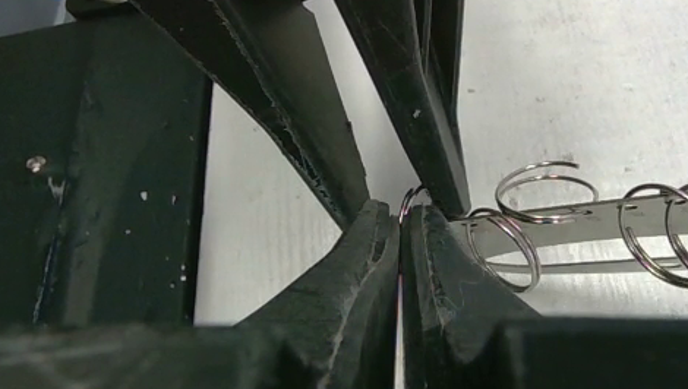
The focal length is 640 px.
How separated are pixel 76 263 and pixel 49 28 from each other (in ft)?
0.47

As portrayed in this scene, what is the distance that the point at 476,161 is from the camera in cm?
25.2

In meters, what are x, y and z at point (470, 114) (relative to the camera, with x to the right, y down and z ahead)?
(0.054, -0.034, 0.262)

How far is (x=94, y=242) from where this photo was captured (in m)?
0.28

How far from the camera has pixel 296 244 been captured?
25.7cm

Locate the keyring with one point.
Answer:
(540, 217)

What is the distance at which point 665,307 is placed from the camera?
210 millimetres

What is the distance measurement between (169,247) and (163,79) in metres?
0.09

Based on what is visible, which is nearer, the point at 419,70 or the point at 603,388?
the point at 603,388

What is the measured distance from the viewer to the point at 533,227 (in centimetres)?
17.5

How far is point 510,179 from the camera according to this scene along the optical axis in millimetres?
245

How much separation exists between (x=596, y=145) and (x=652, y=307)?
0.07m

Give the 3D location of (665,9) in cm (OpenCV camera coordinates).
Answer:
(14.1, -8.1, 25.9)

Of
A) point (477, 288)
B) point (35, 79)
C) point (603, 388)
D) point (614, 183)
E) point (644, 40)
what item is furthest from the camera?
point (35, 79)

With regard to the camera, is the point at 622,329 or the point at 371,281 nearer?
the point at 622,329

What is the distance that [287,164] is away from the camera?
0.902 feet

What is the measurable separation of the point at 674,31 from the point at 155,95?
0.778ft

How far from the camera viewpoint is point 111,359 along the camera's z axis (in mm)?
35
